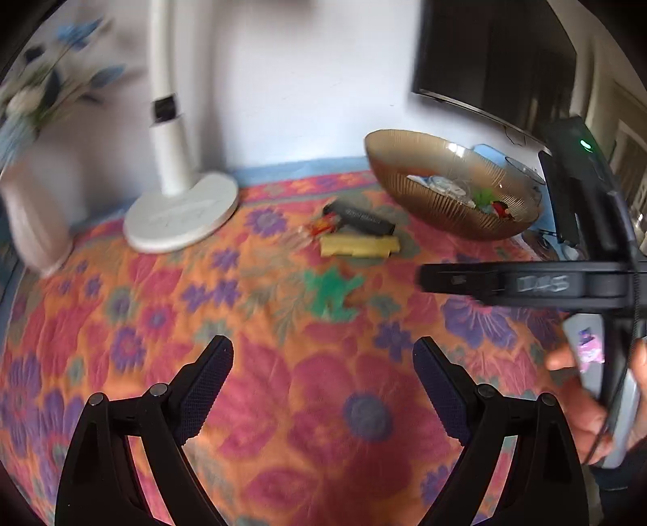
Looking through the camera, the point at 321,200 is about 30 cm away.
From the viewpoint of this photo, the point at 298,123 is 36 cm away.
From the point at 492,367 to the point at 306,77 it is 45 cm.
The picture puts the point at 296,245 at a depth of 24 cm.
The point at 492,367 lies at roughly 16 cm from the camera.
